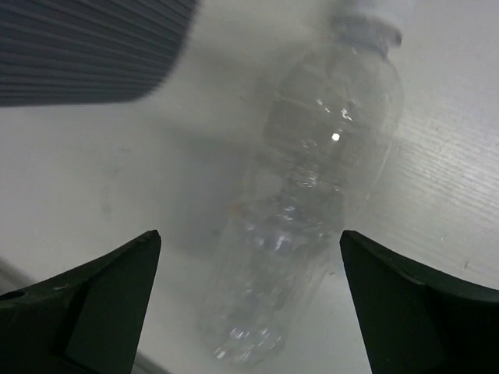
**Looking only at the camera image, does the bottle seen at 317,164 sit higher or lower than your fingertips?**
In the camera image, the bottle seen at 317,164 appears higher than the fingertips.

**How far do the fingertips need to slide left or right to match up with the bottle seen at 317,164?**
It comes to 1.7 in to the right.

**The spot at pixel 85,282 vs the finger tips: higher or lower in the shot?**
In the shot, the spot at pixel 85,282 appears lower than the finger tips.

